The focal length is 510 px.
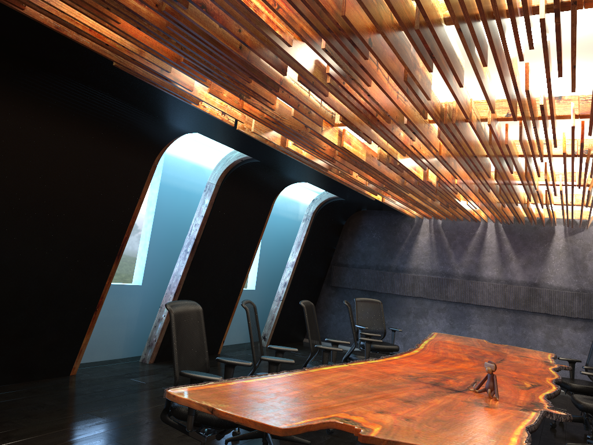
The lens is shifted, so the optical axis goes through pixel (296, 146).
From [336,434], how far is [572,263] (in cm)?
651

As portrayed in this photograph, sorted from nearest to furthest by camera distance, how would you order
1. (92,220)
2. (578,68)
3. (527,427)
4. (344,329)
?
(527,427) → (578,68) → (92,220) → (344,329)

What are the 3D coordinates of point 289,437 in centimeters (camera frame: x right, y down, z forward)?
(-6, 254, 444)

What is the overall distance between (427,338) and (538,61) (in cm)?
453

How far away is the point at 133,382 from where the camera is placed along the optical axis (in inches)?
244

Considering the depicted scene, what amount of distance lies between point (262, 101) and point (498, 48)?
2002 mm

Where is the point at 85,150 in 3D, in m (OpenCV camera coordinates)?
(-2.31, 0.05, 5.57)

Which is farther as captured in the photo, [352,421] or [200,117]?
[200,117]

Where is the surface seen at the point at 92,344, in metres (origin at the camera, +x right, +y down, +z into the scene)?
(-2.82, 2.75, 7.04)

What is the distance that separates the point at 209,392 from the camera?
2.91 m

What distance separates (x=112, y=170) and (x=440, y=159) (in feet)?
12.3

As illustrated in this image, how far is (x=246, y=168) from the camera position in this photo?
776cm

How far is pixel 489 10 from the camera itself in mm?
2705

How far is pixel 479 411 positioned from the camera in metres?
3.21

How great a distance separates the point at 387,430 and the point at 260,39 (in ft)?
7.52

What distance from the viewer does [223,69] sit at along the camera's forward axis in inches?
148

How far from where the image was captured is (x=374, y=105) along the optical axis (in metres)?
4.18

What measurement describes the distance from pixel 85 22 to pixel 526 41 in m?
3.35

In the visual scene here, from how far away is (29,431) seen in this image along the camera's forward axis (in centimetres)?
422

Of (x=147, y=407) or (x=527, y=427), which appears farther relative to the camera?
(x=147, y=407)

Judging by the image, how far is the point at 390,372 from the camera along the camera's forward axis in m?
4.23

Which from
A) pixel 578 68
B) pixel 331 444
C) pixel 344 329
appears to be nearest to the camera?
pixel 578 68

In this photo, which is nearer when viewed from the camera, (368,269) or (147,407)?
(147,407)
